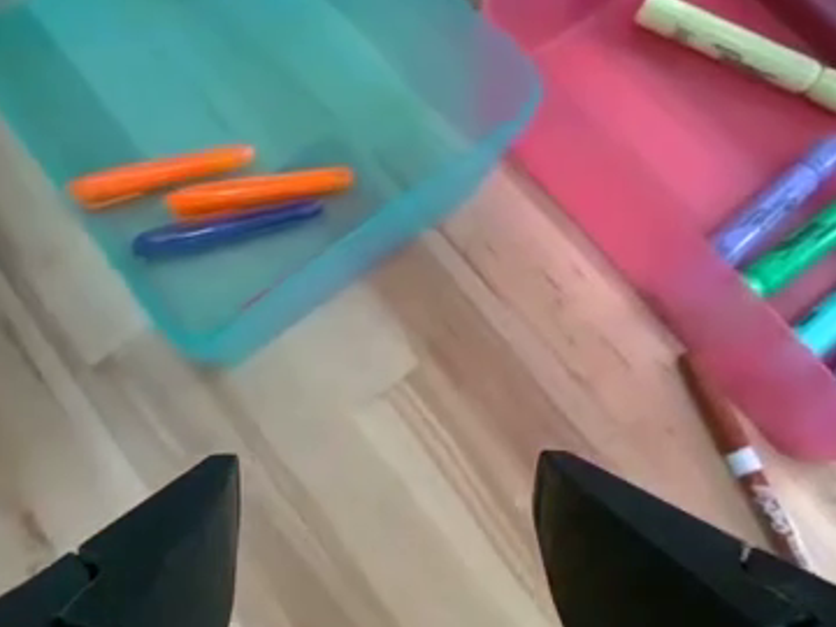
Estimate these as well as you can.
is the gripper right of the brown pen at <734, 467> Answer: no
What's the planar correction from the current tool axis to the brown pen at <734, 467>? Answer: right: 16.3 cm, down: 10.1 cm
